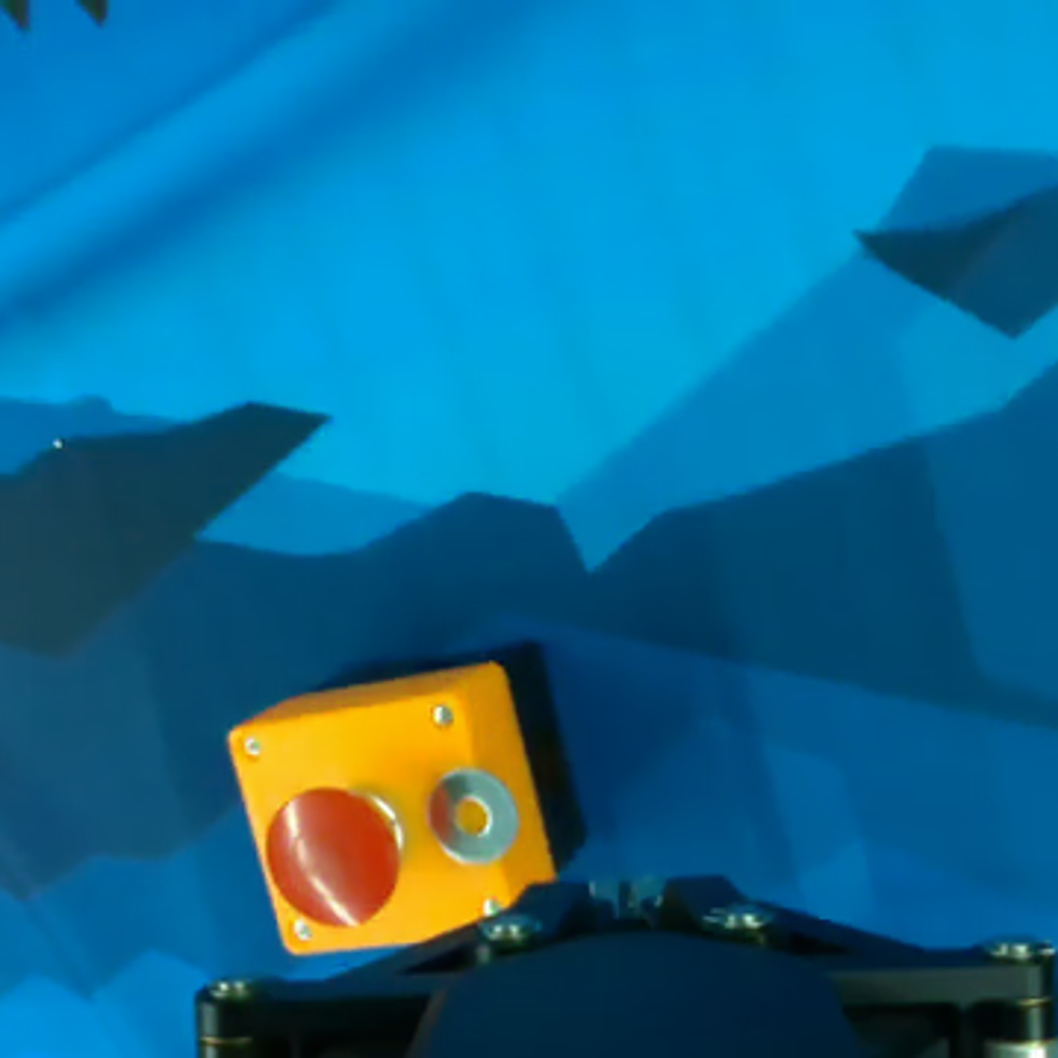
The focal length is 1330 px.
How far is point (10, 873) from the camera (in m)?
0.523
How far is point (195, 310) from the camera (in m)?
0.453
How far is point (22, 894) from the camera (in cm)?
52.3
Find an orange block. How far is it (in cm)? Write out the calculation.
Pixel: (384, 770)
Endpoints: (258, 845), (532, 773)
Size in the image = sqrt((532 - 258)^2 + (845 - 773)^2) = 283 px
Actual size ≈ 8.1 cm
Distance from the camera = focal length * actual size / size in the image = 1330 * 8.1 / 283 = 38.1 cm
